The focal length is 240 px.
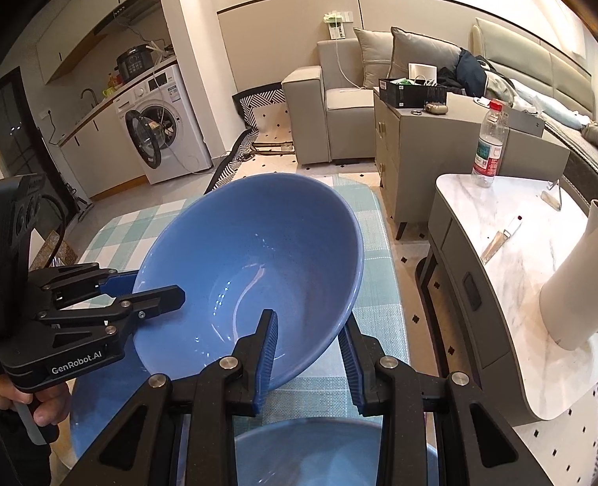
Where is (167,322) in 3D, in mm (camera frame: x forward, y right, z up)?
(153, -98, -57)

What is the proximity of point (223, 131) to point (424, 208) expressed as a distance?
1.401 meters

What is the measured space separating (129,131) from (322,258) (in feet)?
6.127

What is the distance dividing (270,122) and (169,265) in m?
1.974

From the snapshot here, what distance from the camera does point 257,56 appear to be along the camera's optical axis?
142.9 cm

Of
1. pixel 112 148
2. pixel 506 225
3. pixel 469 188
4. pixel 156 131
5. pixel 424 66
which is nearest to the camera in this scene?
pixel 506 225

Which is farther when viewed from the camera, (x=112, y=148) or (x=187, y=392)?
(x=112, y=148)

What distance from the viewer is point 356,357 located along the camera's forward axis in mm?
83

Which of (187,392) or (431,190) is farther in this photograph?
(431,190)

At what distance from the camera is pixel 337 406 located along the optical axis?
0.569 ft

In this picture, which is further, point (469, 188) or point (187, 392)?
point (469, 188)

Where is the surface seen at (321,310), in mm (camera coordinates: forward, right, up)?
(153, 15, -44)

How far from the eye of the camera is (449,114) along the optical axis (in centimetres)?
50.6

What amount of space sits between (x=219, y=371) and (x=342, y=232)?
0.105 m

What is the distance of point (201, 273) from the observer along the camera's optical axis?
197 mm

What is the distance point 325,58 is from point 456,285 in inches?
64.47

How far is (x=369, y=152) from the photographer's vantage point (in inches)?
47.47

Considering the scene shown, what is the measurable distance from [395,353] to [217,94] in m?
1.747

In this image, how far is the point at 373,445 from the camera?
10.0 cm

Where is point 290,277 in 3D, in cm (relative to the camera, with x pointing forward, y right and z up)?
(19.3, -0.7, -2.7)

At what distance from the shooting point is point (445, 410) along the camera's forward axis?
0.180 ft

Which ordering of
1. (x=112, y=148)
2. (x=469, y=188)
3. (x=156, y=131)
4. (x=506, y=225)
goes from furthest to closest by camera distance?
(x=112, y=148) → (x=156, y=131) → (x=469, y=188) → (x=506, y=225)

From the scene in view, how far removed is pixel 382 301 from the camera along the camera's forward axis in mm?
238
